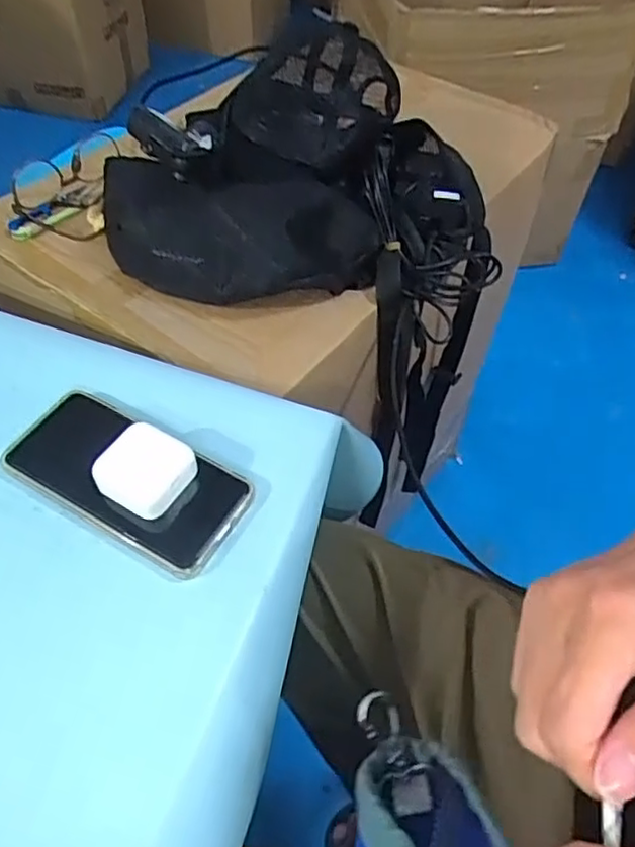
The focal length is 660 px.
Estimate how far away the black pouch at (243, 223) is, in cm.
60.7
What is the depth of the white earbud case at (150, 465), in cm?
44.0
